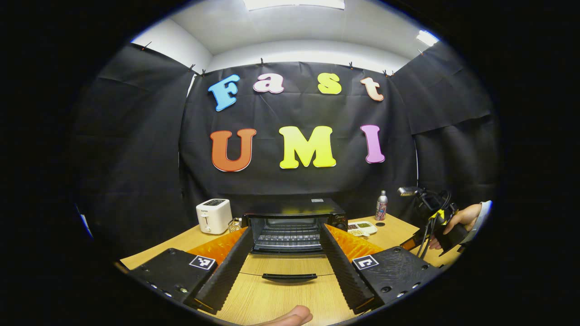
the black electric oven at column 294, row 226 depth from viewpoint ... 55.3 cm
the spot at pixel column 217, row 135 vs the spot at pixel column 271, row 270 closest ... the spot at pixel column 271, row 270
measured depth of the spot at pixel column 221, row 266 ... 6.3 cm
